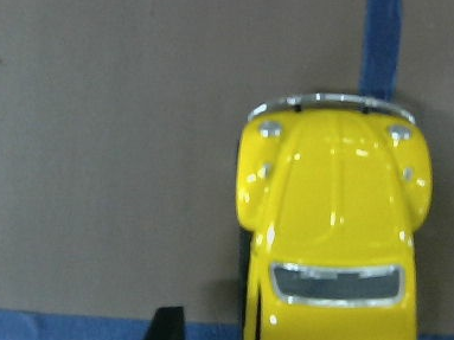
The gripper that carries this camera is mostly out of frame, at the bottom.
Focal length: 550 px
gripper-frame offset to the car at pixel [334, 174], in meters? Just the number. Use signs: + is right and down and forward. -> [0.001, -0.051, -0.028]
